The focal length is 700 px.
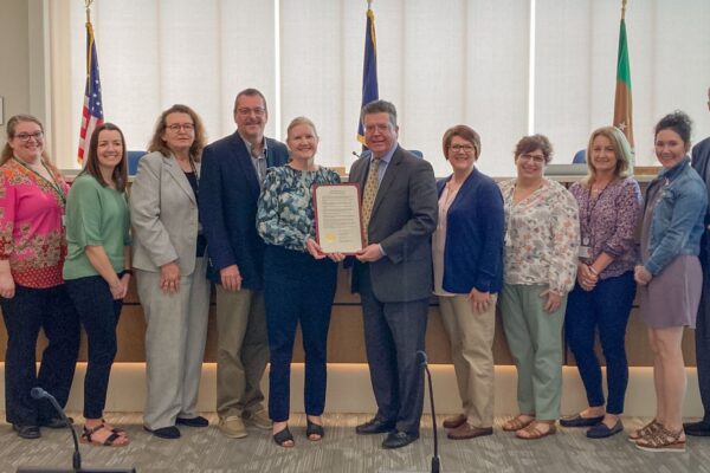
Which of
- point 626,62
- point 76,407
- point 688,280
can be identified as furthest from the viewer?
point 626,62

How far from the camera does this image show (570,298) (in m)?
3.36

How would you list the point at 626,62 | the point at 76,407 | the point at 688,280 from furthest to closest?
the point at 626,62, the point at 76,407, the point at 688,280

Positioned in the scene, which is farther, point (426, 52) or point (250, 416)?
point (426, 52)

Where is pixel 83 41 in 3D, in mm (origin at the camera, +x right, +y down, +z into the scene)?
(-2787, -1998, 7180)

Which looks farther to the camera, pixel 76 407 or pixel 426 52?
pixel 426 52

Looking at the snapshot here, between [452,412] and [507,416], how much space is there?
0.28 meters

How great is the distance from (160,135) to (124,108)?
13.9 feet

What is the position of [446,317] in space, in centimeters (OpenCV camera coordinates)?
(44, 39, 335)

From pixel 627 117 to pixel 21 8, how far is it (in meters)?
5.94

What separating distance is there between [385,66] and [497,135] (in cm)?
135

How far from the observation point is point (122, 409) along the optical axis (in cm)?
370

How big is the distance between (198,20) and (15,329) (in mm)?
4719

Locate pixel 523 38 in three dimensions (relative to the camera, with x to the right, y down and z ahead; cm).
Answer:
(171, -202, 711)

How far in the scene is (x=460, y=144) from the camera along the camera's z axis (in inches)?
125

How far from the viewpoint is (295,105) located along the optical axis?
7.19 m

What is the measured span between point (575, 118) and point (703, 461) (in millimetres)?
4776

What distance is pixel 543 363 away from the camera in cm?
328

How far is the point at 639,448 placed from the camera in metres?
3.11

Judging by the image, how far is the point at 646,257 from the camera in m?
3.13

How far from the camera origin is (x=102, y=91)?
23.5 feet

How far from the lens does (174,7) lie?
7.17 metres

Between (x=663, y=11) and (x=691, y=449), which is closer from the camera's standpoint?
(x=691, y=449)
